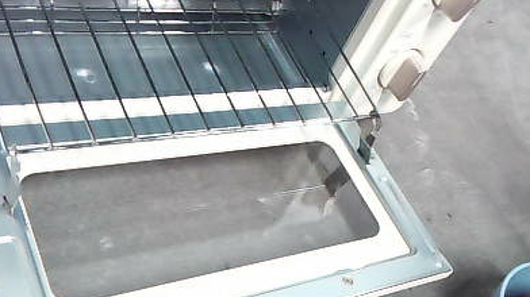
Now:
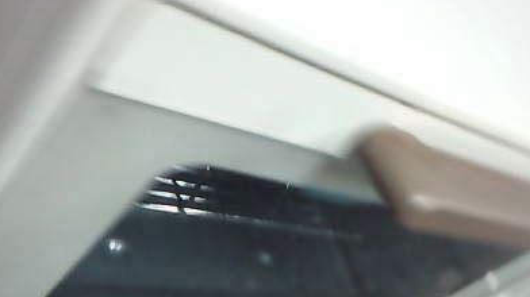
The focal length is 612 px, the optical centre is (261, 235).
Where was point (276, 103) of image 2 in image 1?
out of view
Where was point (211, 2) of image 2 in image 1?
out of view
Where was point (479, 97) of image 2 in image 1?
out of view
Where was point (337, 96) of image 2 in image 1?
out of view
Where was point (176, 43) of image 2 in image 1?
out of view
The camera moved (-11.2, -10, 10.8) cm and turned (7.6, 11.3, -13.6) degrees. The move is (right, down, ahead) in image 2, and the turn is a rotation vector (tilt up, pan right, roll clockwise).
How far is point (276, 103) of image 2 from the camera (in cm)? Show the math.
Same point in image 1: out of view, so can't triangulate
Depth ≈ 14.0 cm
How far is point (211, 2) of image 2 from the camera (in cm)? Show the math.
Same point in image 1: out of view, so can't triangulate
Depth ≈ 11.0 cm
